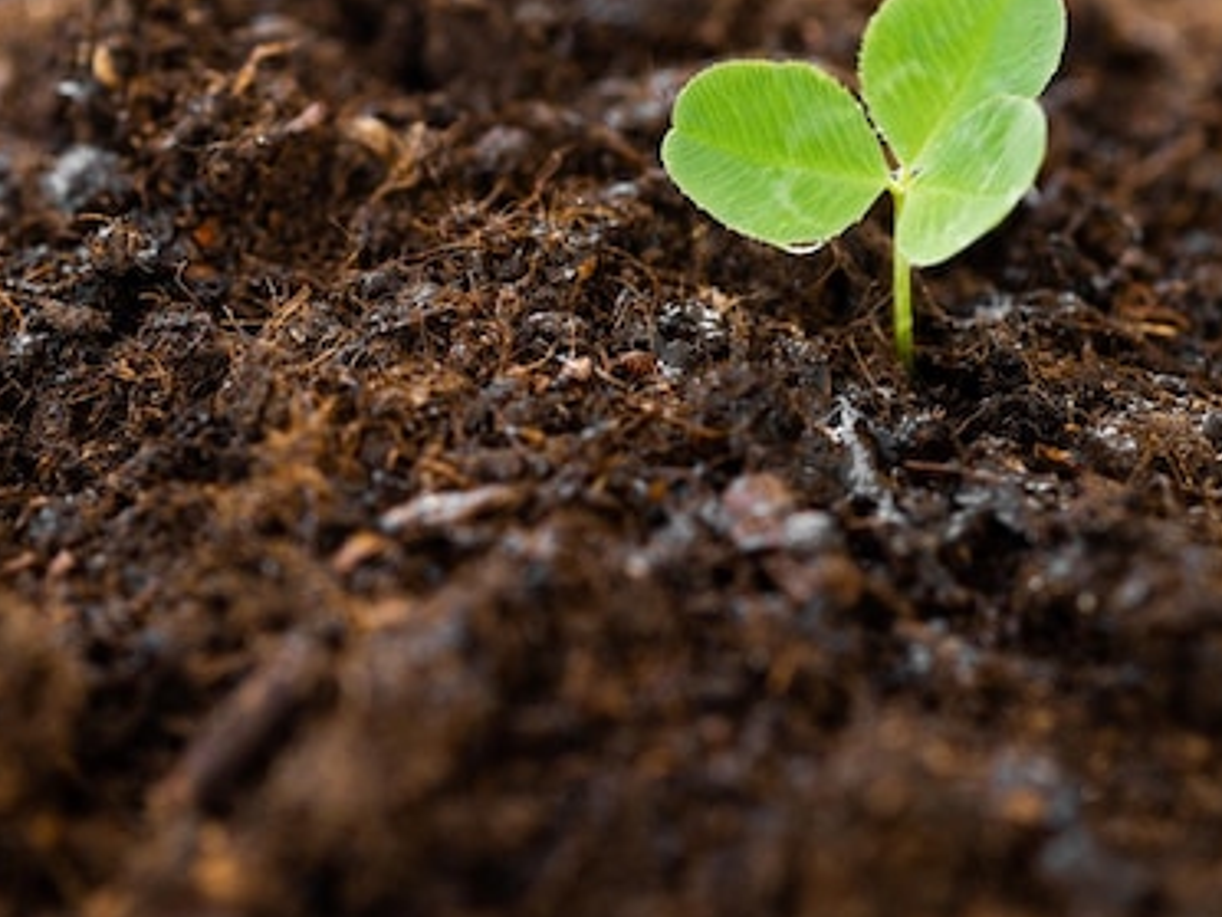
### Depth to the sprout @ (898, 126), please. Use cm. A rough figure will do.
20 cm

